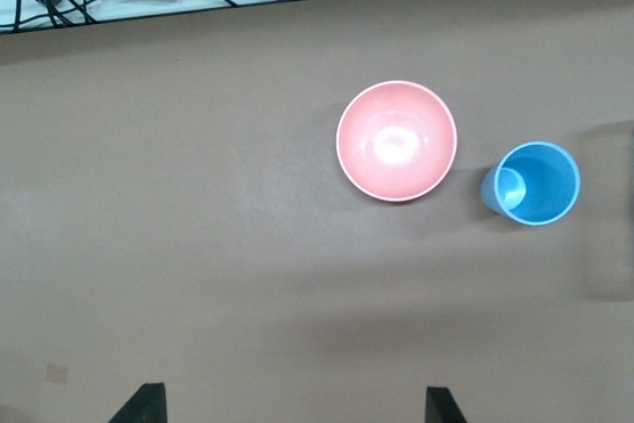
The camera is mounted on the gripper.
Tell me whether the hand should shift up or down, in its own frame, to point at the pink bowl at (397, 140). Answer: Up
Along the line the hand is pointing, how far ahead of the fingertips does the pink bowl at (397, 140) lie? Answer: 0.394 m
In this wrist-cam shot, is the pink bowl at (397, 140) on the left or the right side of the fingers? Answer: Right
